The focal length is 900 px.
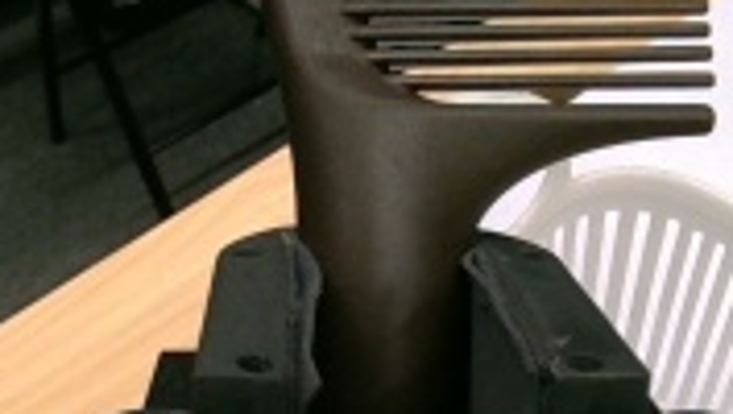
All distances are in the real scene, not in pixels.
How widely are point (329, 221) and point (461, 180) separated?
15mm

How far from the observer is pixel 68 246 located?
129.8 centimetres

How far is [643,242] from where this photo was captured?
24.6cm

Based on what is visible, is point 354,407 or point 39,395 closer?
point 354,407

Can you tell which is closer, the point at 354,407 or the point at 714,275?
the point at 354,407

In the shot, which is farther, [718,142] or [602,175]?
[718,142]

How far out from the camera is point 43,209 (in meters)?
1.363

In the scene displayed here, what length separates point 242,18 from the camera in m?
1.668

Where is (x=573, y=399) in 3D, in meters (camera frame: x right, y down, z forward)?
(0.018, 0.017, 0.078)

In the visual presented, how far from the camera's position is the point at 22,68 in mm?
1650

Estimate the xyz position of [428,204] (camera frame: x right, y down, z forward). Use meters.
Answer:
(0.007, 0.000, 0.100)

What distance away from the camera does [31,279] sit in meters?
1.258

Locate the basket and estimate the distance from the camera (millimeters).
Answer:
(706, 308), 243 millimeters

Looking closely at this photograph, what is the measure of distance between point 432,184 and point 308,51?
2.2cm

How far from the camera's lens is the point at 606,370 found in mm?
79

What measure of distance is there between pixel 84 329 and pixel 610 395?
1.060 ft

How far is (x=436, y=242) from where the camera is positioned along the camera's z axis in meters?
0.100

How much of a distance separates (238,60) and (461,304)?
4.963 ft
